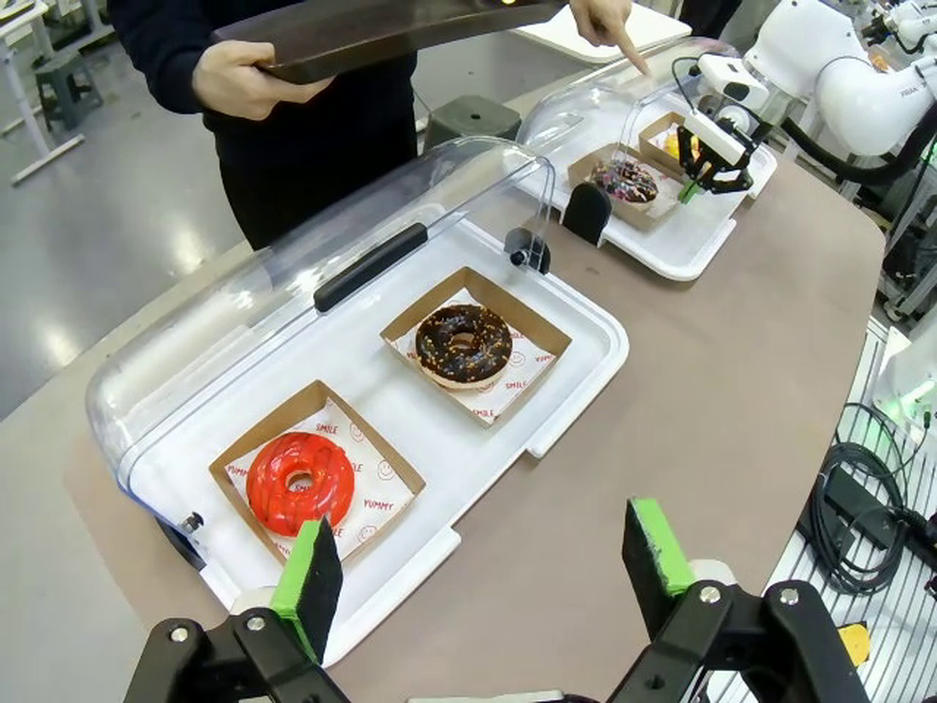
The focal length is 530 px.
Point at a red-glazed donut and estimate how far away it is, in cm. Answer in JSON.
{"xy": [295, 454], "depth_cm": 42.1}
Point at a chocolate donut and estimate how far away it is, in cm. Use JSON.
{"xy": [463, 340], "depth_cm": 50.5}
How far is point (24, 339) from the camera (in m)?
1.47
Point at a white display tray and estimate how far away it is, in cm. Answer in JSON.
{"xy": [460, 457], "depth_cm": 46.8}
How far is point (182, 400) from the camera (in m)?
0.29
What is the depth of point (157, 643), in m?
0.08
